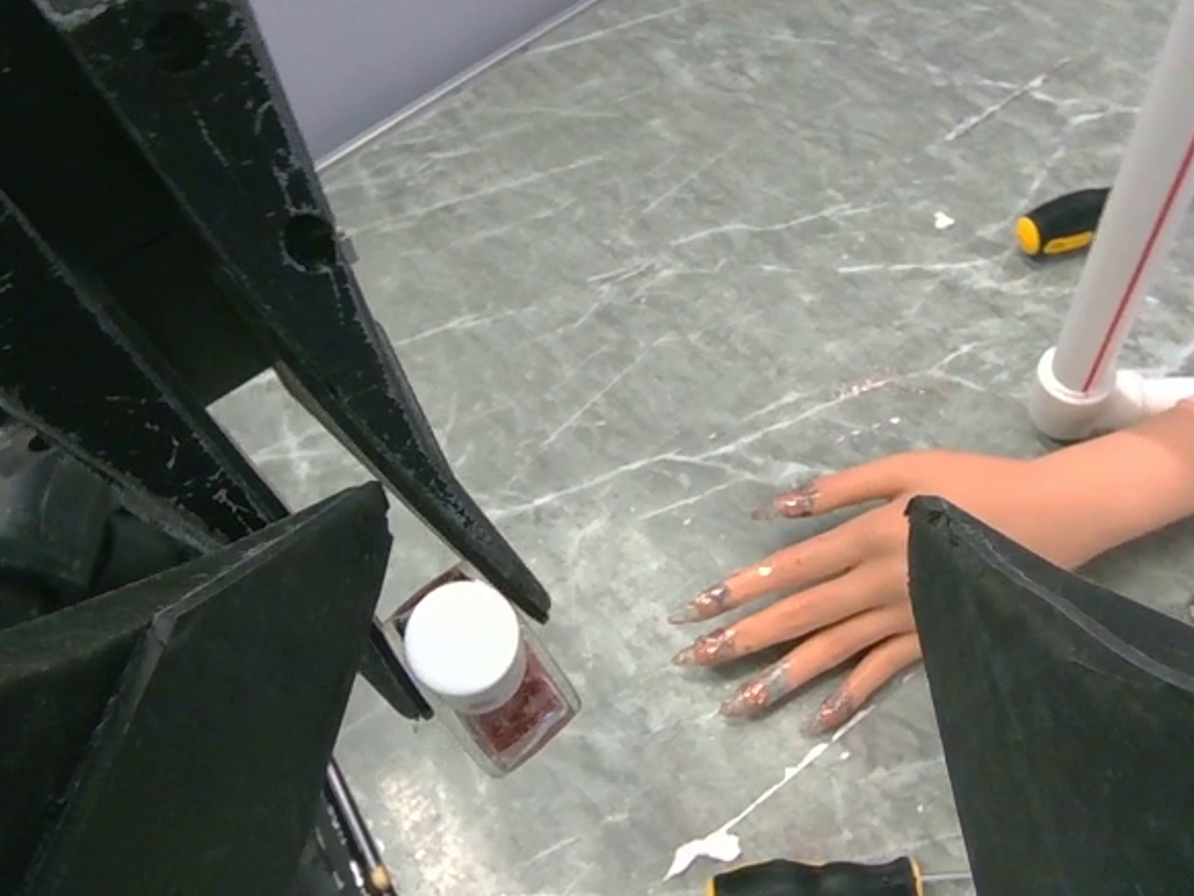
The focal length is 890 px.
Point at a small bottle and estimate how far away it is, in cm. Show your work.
Position in the image: (486, 670)
Edge pixels: (434, 704), (530, 633)
Apparent span = √((530 − 434)² + (704 − 633)²) = 119 px
Actual span ≈ 1.6 cm
Depth = focal length × actual span ÷ apparent span = 890 × 1.6 ÷ 119 = 12.0 cm
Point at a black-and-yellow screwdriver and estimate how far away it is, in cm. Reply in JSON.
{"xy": [1053, 229], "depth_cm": 47.7}
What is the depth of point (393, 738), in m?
0.426
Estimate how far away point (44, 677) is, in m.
0.072
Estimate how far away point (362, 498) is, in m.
0.142
